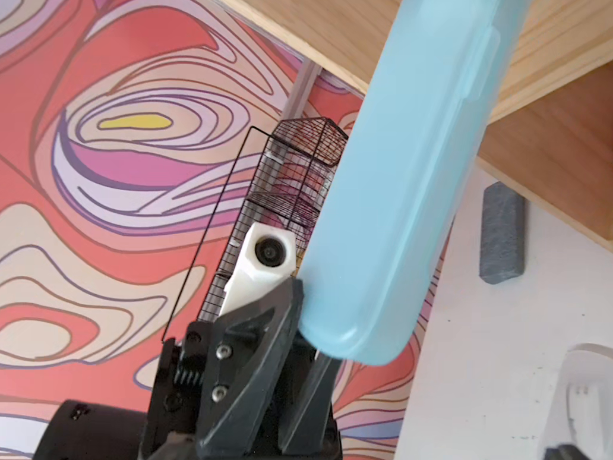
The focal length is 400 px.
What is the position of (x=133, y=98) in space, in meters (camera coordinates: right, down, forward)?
(-0.265, -0.193, 0.695)

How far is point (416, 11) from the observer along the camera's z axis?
0.606 feet

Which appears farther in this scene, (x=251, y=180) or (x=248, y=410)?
(x=251, y=180)

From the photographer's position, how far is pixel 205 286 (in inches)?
26.66

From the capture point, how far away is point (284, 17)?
0.299 m

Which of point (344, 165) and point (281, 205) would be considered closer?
point (344, 165)

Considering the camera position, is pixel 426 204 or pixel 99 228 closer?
pixel 426 204

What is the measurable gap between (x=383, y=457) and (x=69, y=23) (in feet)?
2.772

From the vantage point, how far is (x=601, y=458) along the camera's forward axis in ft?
1.106

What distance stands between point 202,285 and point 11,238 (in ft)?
0.818

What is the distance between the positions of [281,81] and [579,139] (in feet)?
1.769

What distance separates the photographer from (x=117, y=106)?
68.6 cm

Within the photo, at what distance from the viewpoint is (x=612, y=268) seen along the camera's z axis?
415mm

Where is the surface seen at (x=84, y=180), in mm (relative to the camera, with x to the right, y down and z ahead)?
(-319, -67, 658)

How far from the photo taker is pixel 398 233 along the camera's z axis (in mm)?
148

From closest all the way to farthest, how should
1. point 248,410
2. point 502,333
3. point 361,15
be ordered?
point 248,410, point 361,15, point 502,333

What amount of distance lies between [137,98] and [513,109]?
60.2 centimetres

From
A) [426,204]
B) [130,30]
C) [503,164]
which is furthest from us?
[130,30]

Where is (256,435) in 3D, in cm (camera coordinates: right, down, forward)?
(-2.3, 9.5, 20.1)

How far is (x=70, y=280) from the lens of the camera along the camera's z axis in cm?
63.3

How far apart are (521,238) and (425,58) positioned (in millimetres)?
493

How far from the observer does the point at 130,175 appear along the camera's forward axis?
675 mm

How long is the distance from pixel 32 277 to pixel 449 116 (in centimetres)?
64.5
